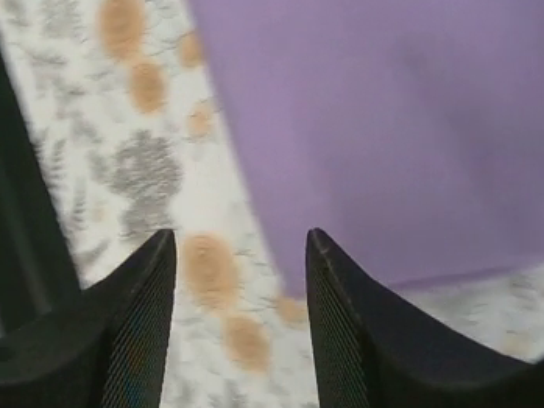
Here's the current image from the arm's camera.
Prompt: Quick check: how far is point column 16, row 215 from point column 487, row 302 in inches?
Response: 12.9

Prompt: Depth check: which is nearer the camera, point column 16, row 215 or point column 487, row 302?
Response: point column 487, row 302

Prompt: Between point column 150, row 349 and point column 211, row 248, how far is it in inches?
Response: 8.5

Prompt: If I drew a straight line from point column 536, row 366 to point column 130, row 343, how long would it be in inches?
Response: 2.5

